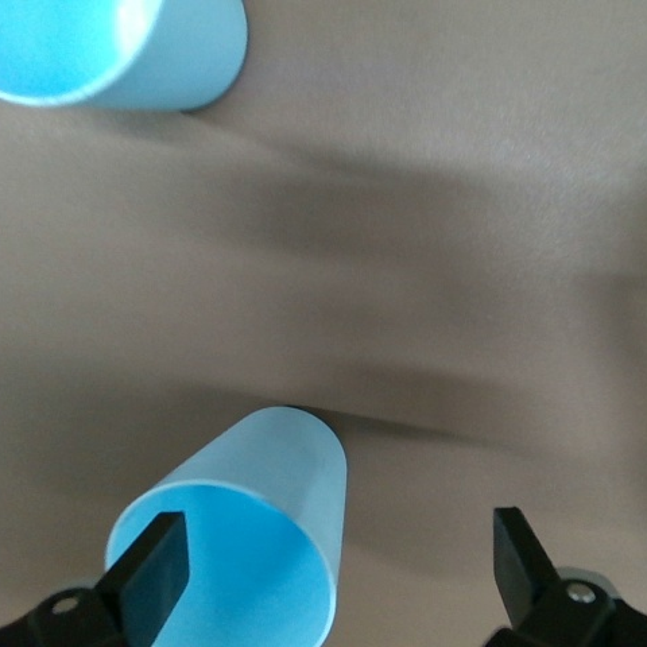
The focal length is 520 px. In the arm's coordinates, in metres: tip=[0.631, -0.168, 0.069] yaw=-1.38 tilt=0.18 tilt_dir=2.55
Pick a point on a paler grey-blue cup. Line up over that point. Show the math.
Paler grey-blue cup: at (135, 54)
Going straight down, the gripper lands at: (372, 417)
Error right in the image ≈ -0.051 m
Error up in the image ≈ 0.134 m
Image right, in the arm's axes = (cos(yaw), sin(yaw)) = (cos(-1.38), sin(-1.38)) = (0.190, -0.982)
Image up, in the arm's axes = (-sin(yaw), cos(yaw)) = (0.982, 0.190)
Move = error right × image right + error up × image up = -0.051 × (0.190, -0.982) + 0.134 × (0.982, 0.190) = (0.122, 0.076) m
New position = tip + move = (0.631, -0.168) + (0.122, 0.076) = (0.753, -0.092) m
Distance to move = √(0.122² + 0.076²) = 0.144 m
Already lined up (within 0.02 m)? 0.144 ≥ 0.02, so no
